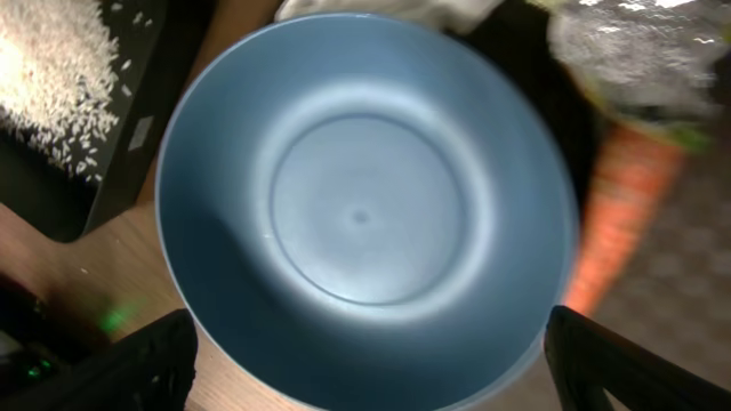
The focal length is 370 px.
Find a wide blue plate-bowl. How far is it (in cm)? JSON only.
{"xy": [367, 212], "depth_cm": 21.9}
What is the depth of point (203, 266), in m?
0.215
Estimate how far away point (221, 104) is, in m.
0.186
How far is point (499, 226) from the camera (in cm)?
19.7
